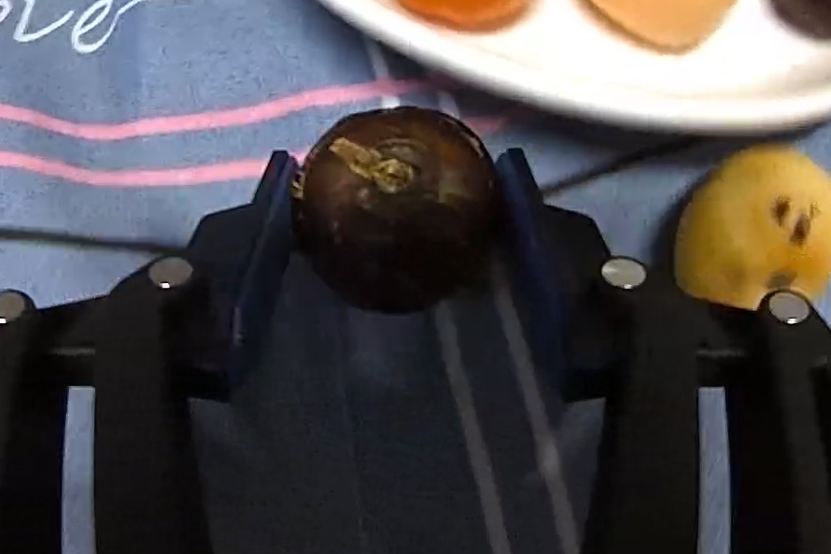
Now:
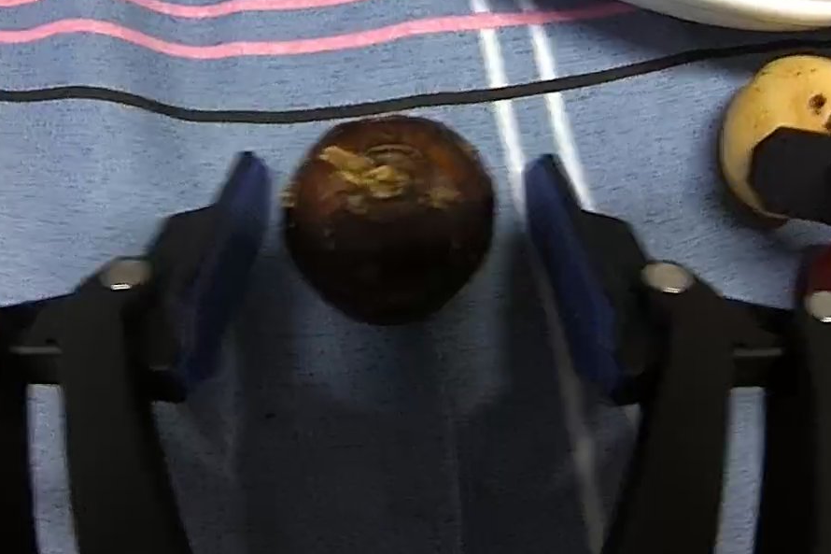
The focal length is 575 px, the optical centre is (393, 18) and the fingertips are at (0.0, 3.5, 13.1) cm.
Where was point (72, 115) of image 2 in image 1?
out of view
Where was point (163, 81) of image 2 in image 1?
[71, 218]
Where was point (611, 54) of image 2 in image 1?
[549, 163]
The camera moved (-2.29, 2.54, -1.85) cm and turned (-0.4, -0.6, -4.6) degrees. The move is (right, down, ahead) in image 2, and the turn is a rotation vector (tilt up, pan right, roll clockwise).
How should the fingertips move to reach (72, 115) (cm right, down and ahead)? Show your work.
Match in image 1: out of view, so can't triangulate
Estimated depth ≈ 12.6 cm
Right of the camera ≈ -8.0 cm
Down from the camera ≈ 2.4 cm
Offset = (right, down, depth) − fingertips = (-8.0, 2.4, 12.6) − (0.0, 3.5, 13.1) = (-8.0, -1.1, -0.5) cm
Between the fingers? no
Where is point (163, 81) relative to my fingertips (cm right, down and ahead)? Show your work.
Match in image 1: (71, 218)
Lens distortion: too large to triangulate
Estimated depth ≈ 13.4 cm
Right of the camera ≈ -5.7 cm
Down from the camera ≈ 1.6 cm
Offset = (right, down, depth) − fingertips = (-5.7, 1.6, 13.4) − (0.0, 3.5, 13.1) = (-5.7, -1.9, 0.3) cm
Between the fingers? no
